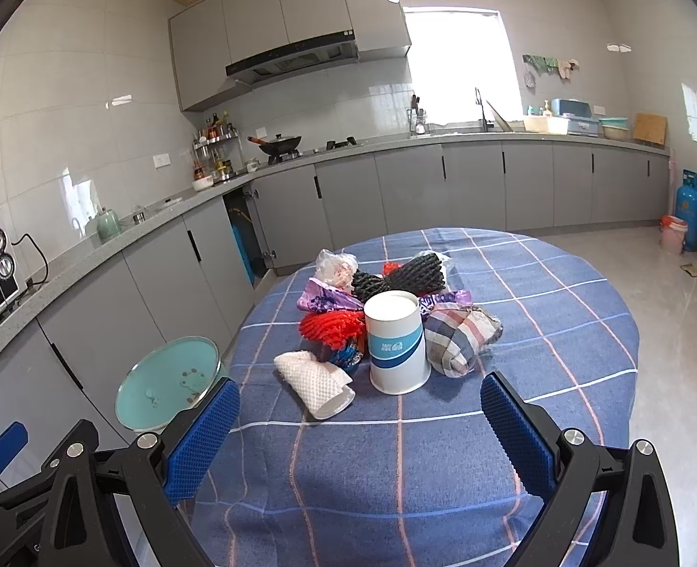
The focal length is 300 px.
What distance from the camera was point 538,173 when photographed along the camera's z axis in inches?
65.11

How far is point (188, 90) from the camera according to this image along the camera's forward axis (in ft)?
5.582

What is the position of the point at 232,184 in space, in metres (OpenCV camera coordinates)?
(-0.666, -0.572, 1.548)

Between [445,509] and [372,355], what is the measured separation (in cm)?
16.0

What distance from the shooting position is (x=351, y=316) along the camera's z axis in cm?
29.5

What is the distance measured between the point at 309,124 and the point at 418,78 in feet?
3.153

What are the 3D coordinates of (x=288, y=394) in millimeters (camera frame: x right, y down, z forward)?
(-64, 118, 296)

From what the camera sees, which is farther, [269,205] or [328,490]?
[269,205]

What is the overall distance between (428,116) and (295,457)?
8.064 ft

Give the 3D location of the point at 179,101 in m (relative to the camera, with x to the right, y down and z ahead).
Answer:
(-1.344, -1.444, 1.740)

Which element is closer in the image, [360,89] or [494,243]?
[494,243]

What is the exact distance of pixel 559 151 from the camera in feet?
5.092

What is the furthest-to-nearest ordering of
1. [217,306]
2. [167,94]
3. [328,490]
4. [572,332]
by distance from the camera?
[167,94], [217,306], [572,332], [328,490]

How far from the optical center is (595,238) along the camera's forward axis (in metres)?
1.670

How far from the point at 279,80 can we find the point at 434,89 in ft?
4.084

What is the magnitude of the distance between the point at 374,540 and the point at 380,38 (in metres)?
2.310

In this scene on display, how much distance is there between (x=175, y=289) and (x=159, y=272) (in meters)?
0.109

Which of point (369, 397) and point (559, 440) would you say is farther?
point (369, 397)

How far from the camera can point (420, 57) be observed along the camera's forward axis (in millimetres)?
1821

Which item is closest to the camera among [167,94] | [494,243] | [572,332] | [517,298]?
[572,332]

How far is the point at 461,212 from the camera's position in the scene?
1.851m

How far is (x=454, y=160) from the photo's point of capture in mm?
1691

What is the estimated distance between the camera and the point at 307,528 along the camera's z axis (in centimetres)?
18.3
